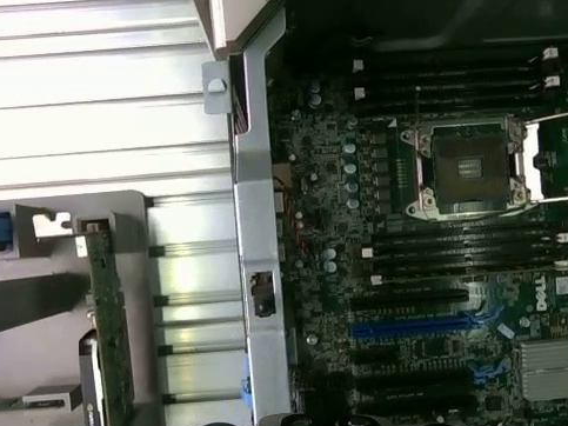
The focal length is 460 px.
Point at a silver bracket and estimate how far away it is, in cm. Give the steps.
Pixel: (215, 73)
Edge pixels: (216, 61), (216, 113)
Apparent span = 113 - 61 = 52 px
True span ≈ 2.4 cm
Depth = focal length · true span / apparent span = 460 · 2.4 / 52 = 21.2 cm
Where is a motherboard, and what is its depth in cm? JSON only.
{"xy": [463, 206], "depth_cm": 35.1}
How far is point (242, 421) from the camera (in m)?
0.373
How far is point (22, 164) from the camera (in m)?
0.368
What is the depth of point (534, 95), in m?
0.348
